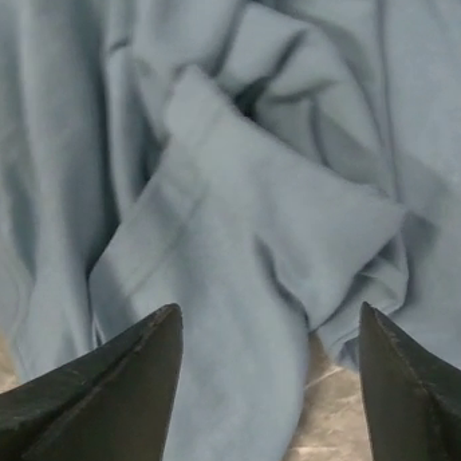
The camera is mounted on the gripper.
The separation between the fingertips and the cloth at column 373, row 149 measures 11 centimeters.
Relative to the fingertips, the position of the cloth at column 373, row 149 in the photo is higher.
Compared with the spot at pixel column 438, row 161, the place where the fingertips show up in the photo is lower.
